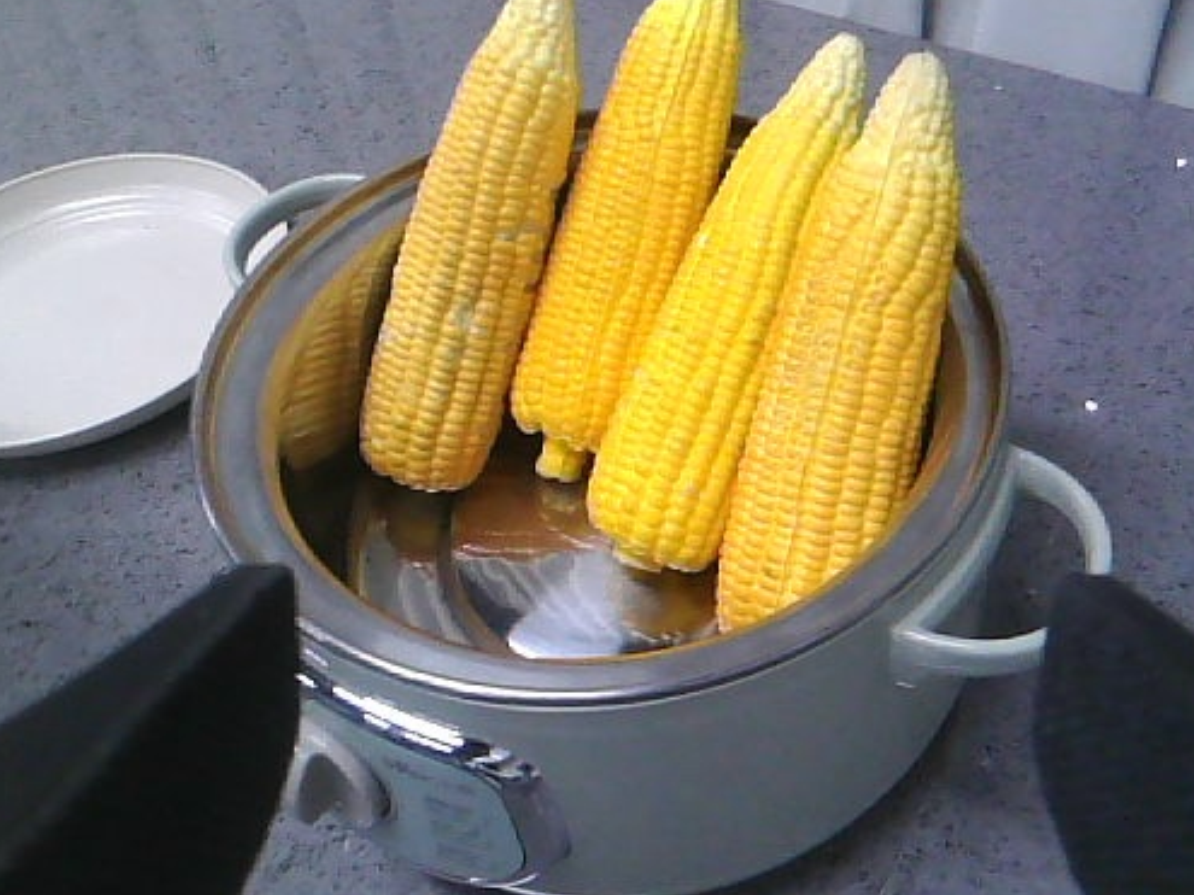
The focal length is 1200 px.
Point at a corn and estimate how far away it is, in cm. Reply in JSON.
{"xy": [483, 213], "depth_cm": 38.5}
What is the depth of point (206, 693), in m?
0.094
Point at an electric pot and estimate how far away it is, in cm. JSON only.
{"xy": [539, 722], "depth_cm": 28.1}
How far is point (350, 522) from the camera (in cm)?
40.6
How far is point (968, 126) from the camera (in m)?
0.664
